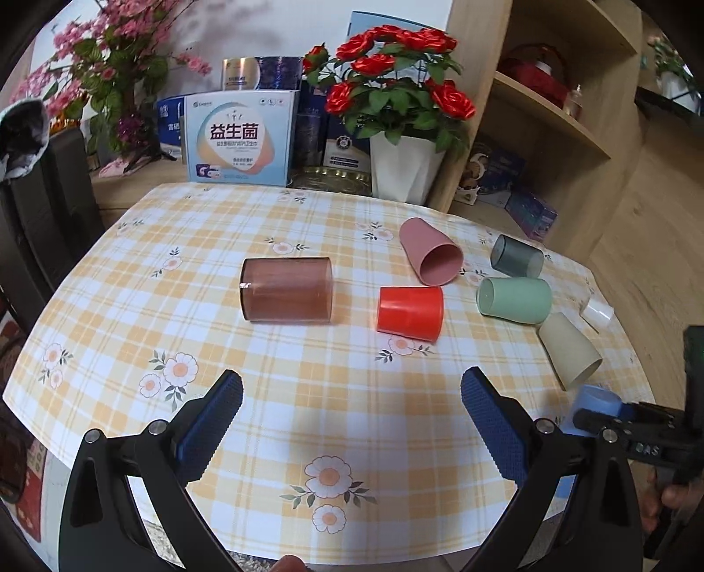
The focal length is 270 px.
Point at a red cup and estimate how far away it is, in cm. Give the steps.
Pixel: (409, 312)
Endpoints: (377, 310), (443, 315)
Span in pixels = √((443 - 377)² + (315 - 310)²) = 66 px
Physical span ≈ 6.9 cm
Distance = focal length × physical span / span in pixels = 270 × 6.9 / 66 = 28.2 cm
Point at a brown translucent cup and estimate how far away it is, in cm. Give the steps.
Pixel: (284, 291)
Endpoints: (240, 290), (332, 290)
Span in pixels = 332 - 240 = 92 px
Physical span ≈ 9.1 cm
Distance = focal length × physical span / span in pixels = 270 × 9.1 / 92 = 26.7 cm
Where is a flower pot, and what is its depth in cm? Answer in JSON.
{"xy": [404, 169], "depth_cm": 49.9}
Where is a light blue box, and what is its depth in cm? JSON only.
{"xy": [238, 133], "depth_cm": 50.6}
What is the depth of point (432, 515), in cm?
16.8
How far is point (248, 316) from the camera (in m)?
0.264
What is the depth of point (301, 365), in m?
0.261
